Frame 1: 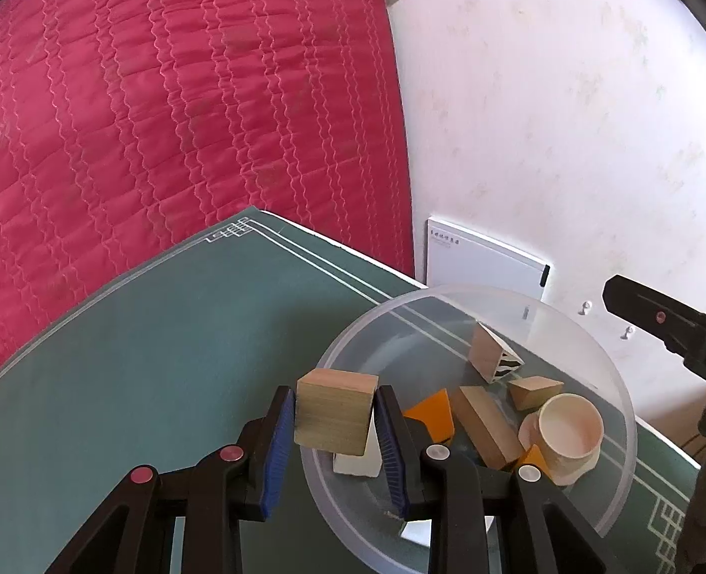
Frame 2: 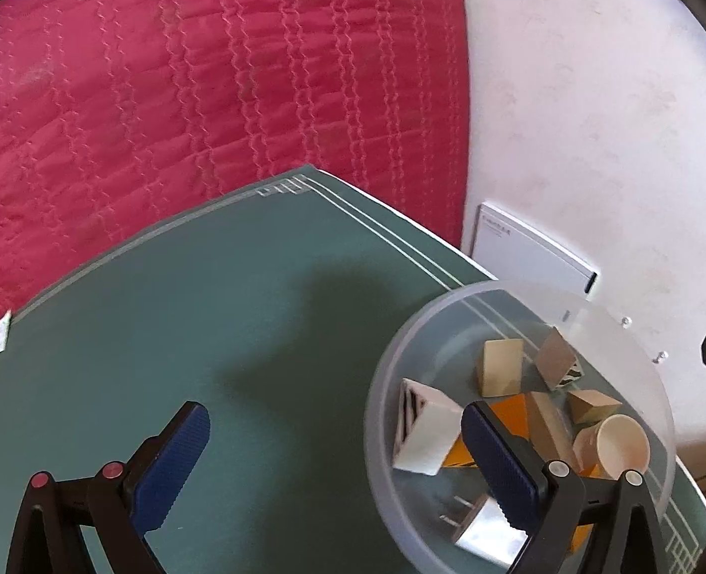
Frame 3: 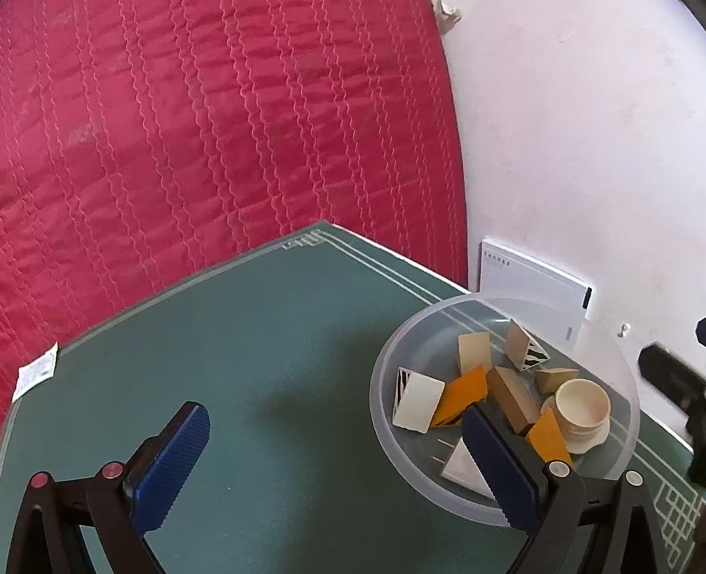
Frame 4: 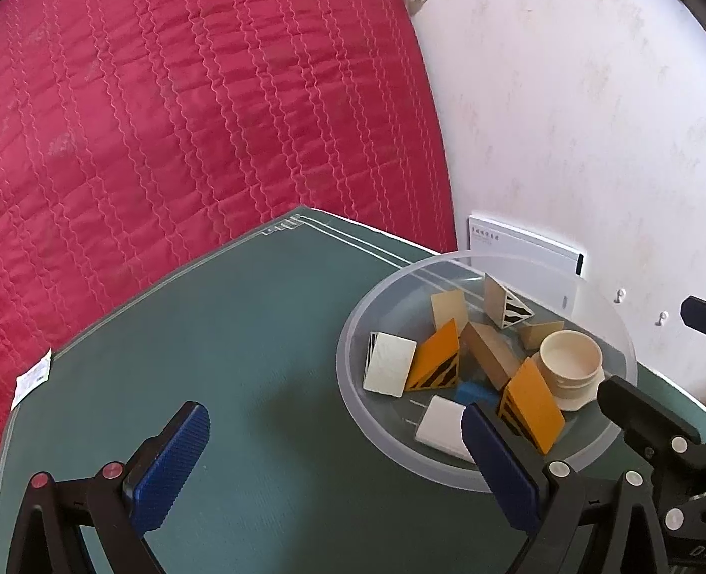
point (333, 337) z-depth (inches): 11.1
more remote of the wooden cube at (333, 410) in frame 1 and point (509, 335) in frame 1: point (509, 335) in frame 1
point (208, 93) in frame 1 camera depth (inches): 17.6
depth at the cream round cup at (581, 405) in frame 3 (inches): 6.9
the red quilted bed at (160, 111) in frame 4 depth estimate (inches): 17.6
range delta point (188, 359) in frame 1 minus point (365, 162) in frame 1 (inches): -19.3
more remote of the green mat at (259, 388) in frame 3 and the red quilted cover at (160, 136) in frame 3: red quilted cover
